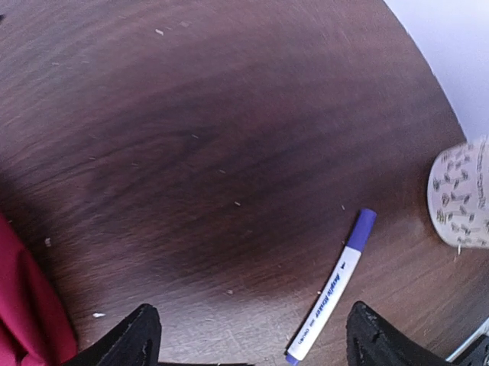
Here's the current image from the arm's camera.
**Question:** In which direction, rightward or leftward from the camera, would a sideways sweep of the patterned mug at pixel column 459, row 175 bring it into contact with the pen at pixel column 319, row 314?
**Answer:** leftward

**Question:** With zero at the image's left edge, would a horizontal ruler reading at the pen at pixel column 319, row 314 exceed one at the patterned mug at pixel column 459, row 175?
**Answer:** no

